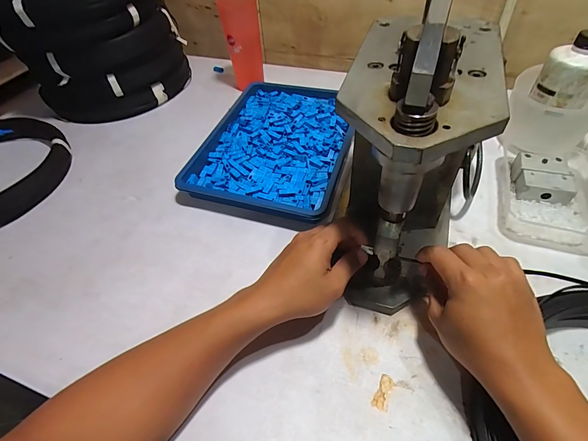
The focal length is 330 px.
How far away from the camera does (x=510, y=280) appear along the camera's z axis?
281mm

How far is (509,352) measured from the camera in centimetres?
26.2

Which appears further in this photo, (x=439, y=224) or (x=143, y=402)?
(x=439, y=224)

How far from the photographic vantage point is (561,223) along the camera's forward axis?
0.44 m

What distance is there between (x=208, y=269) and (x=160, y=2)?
59.0 cm

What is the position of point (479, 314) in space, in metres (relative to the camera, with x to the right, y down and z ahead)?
(0.154, 0.078, 0.274)

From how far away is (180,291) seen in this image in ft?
1.37

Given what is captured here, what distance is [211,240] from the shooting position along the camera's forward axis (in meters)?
0.47

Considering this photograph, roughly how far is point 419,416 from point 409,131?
0.27 meters

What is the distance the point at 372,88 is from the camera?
0.29 metres

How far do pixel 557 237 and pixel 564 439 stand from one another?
29.2cm

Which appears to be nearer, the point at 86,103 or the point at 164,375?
the point at 164,375

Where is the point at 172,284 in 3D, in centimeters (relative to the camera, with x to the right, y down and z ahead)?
(-15.8, 8.3, 42.8)

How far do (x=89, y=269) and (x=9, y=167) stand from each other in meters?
0.34

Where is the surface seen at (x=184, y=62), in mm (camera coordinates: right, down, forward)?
(-250, -361, 751)

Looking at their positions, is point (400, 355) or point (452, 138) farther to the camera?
point (400, 355)

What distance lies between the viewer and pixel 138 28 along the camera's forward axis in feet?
2.02

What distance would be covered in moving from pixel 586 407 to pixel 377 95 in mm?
286

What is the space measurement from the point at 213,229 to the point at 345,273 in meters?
0.22

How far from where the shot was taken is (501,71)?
0.29 meters

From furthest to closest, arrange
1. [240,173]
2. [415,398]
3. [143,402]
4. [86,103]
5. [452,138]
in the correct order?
1. [86,103]
2. [240,173]
3. [415,398]
4. [143,402]
5. [452,138]

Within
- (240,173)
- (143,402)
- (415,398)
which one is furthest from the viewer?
(240,173)

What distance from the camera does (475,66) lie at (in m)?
0.30
